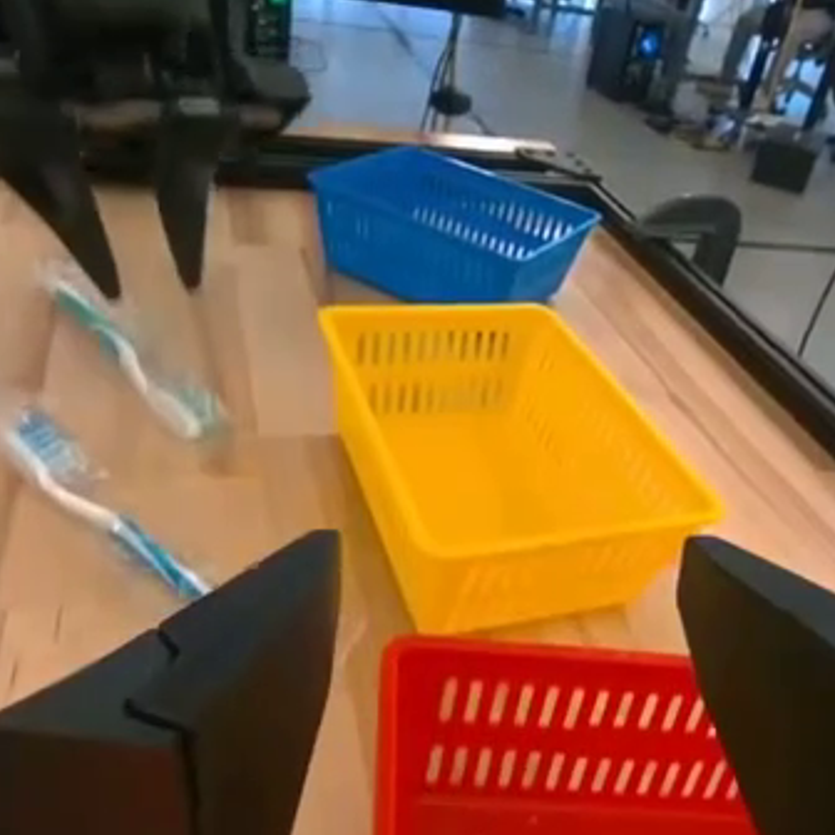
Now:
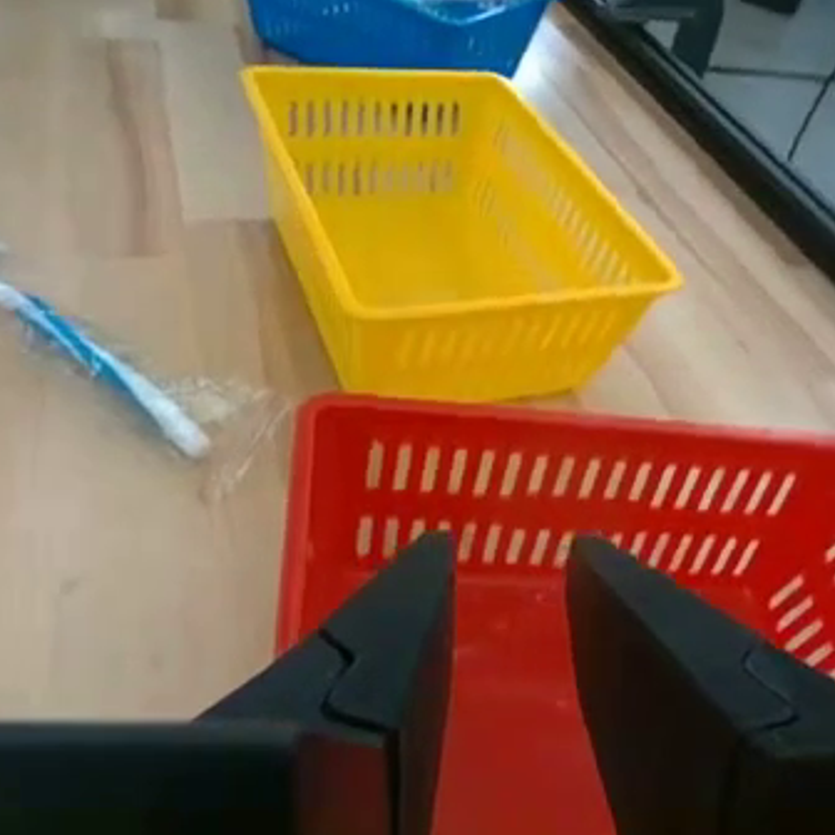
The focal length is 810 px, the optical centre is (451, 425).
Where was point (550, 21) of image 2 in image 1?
[586, 243]
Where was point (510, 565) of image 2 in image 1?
[569, 791]
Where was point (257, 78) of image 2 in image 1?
[332, 317]
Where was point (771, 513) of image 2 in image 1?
hidden
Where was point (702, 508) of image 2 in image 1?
hidden
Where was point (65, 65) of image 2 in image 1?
[154, 291]
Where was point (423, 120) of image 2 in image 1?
[477, 346]
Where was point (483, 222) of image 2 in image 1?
[531, 436]
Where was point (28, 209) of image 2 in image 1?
[121, 431]
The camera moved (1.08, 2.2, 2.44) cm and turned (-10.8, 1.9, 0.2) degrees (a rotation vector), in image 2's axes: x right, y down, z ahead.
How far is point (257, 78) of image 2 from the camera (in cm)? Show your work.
In image 1: (332, 317)
Lens distortion: small
With the camera's turn undone = (332, 317) rotated by (10.8, -1.9, -0.2) degrees = (298, 155)
Parallax in y = 155 − 78 = 77 px
Pixels from centre = 155 − 425 = -270 px
Depth = (focal length × move down − pixels from centre × move ahead) ÷ parallax = (810 × 2.2 − (-270) × 2.44) ÷ 77 = (1782 − (-658.8)) ÷ 77 = 2440.8 ÷ 77 = 31.7 cm
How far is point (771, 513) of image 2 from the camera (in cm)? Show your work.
In image 1: hidden, so can't triangulate
Depth by eye ≈ 21.8 cm
